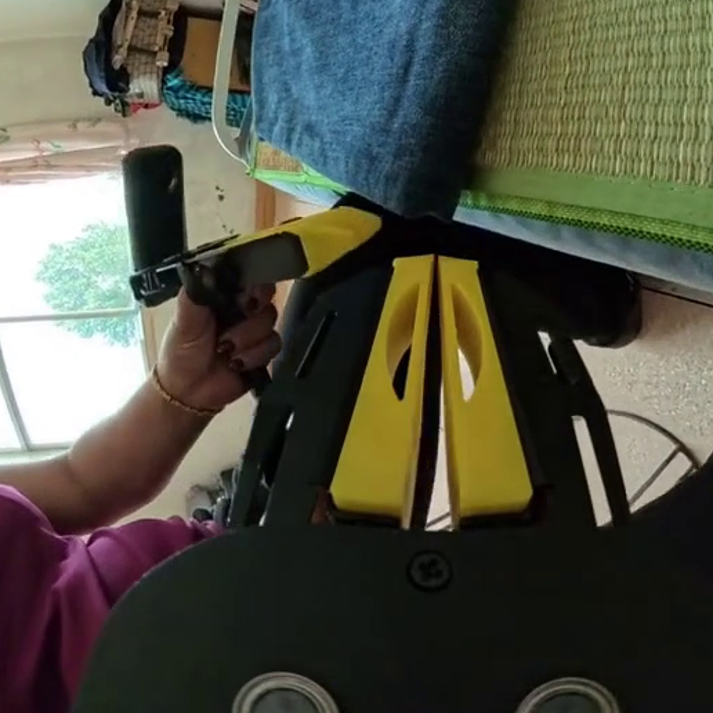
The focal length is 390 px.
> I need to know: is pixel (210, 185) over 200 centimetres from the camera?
yes
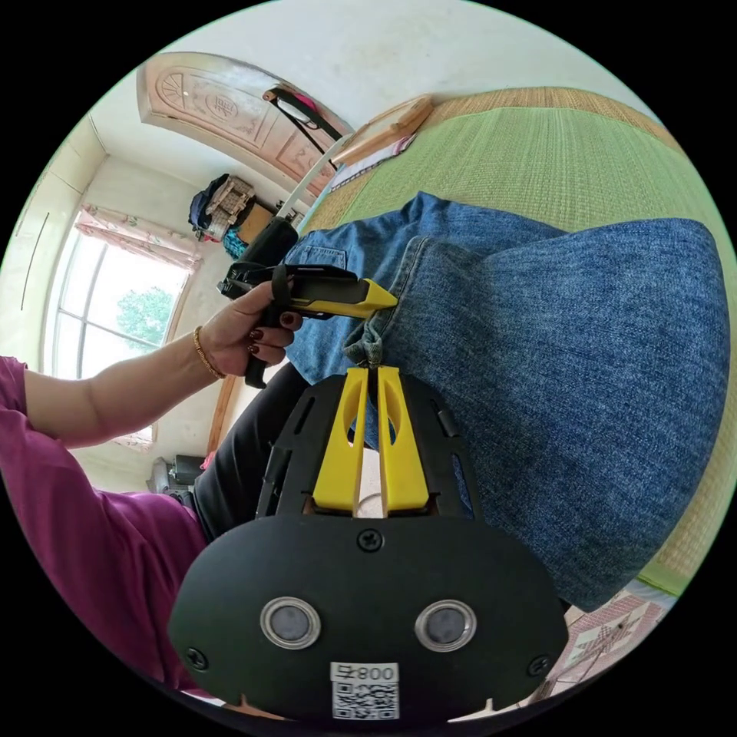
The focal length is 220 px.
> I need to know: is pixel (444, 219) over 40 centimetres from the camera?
no
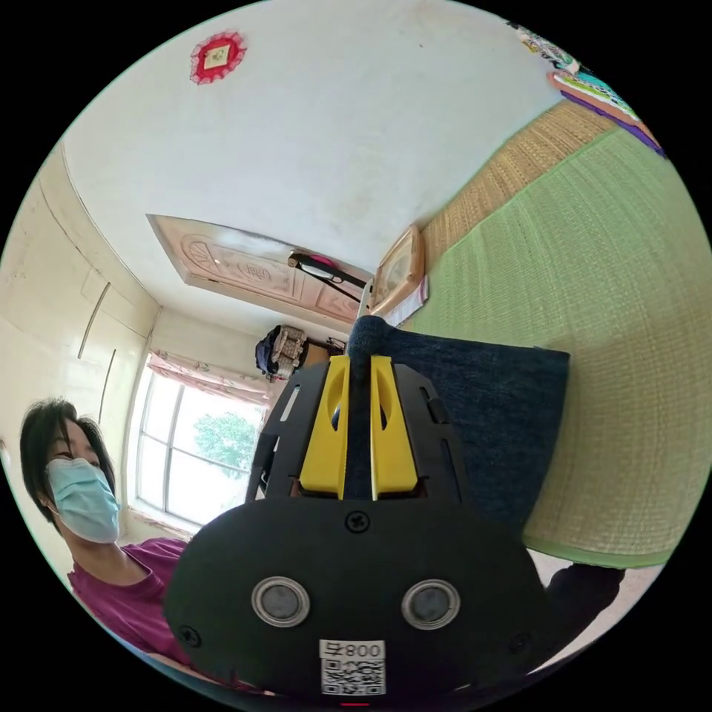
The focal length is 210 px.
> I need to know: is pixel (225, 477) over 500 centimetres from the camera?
no
